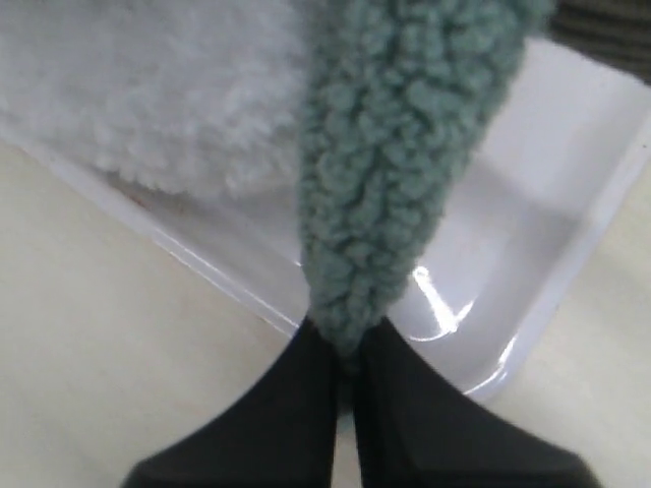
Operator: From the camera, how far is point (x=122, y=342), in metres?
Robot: About 0.165 metres.
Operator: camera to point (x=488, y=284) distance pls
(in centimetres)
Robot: About 15.9 centimetres.
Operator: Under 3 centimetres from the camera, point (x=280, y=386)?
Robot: Nope.
